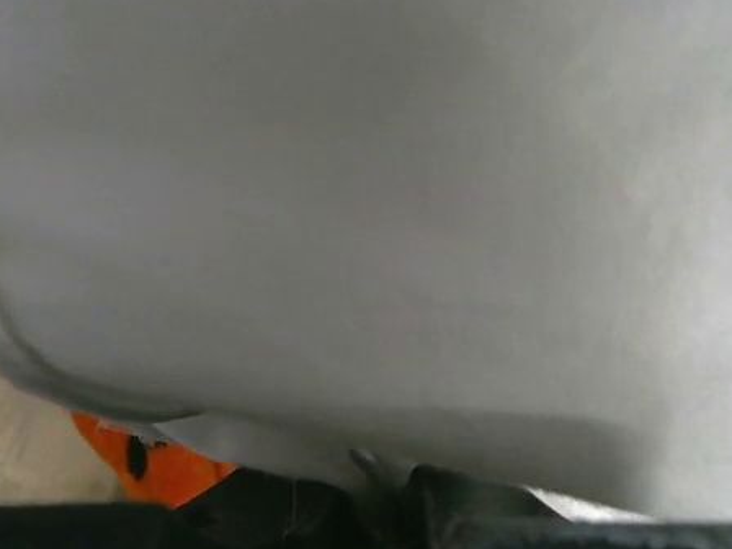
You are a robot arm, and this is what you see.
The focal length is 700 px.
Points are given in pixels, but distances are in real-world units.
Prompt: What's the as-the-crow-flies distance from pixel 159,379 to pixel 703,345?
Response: approximately 7.1 cm

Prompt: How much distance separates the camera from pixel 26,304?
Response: approximately 9.3 cm

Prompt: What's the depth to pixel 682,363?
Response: approximately 9.0 cm

